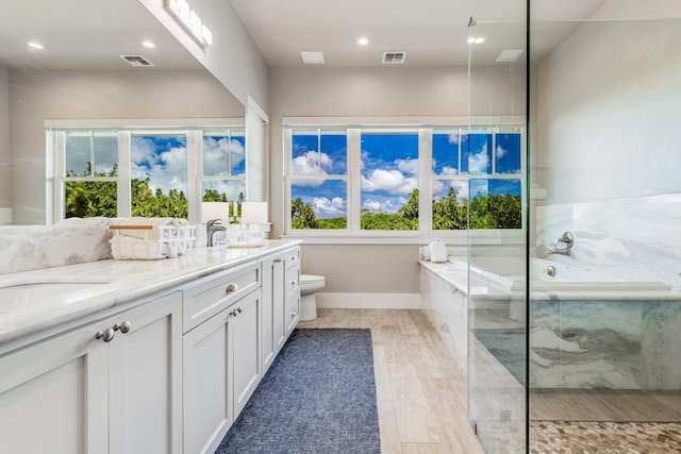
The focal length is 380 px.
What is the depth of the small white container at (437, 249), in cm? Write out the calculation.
Edge pixels: (437, 238), (437, 263)
Physical size ≈ 26.6 cm
Size in pixels = 263 − 238 = 25 px
Distance from the camera = focal length × physical size ÷ size in pixels = 380 × 26.6 ÷ 25 = 404.3 cm
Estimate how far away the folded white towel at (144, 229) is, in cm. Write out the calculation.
Edge pixels: (111, 225), (169, 226)
Physical size ≈ 26.1 cm
Size in pixels = √((169 − 111)² + (226 − 225)²) = 58 px
Distance from the camera = focal length × physical size ÷ size in pixels = 380 × 26.1 ÷ 58 = 171.0 cm
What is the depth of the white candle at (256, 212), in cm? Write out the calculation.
Edge pixels: (241, 212), (268, 212)
Physical size ≈ 22.0 cm
Size in pixels = 268 − 241 = 27 px
Distance from the camera = focal length × physical size ÷ size in pixels = 380 × 22.0 ÷ 27 = 309.6 cm
